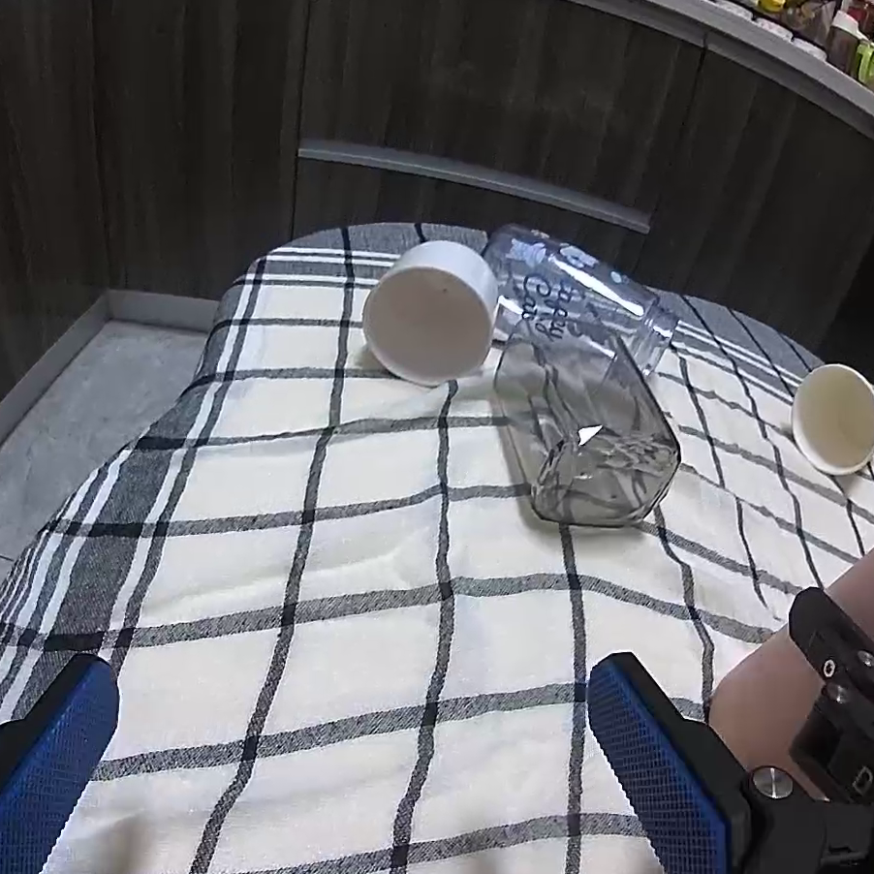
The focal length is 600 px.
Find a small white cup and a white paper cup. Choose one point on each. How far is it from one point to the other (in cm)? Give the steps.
Small white cup: at (841, 419), depth ≈ 30.9 cm
White paper cup: at (432, 309), depth ≈ 29.5 cm
Gap across the image ≈ 30.2 cm
Depth gap = 30.9 - 29.5 = 1.4 cm
Distance = √(gap across the image² + depth gap²) = √(30.2² + 1.4²) = 30.2 cm
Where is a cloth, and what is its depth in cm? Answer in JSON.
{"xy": [351, 852], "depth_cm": 15.9}
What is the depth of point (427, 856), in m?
0.160
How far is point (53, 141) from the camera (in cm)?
77.7
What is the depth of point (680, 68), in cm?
63.6
